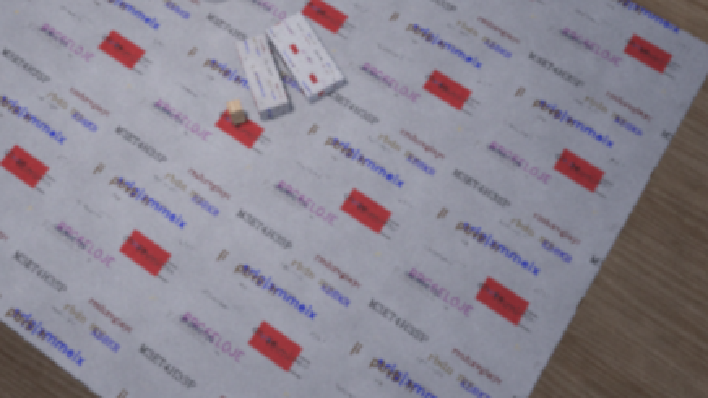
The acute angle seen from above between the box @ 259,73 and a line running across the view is 70 degrees.
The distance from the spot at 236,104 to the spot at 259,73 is 62 millimetres.
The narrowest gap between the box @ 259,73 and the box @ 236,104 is 20 millimetres.
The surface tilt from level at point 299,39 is 0 degrees.
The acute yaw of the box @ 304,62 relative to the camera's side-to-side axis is 58 degrees.
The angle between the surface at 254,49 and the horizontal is 0 degrees.
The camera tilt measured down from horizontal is 77 degrees.
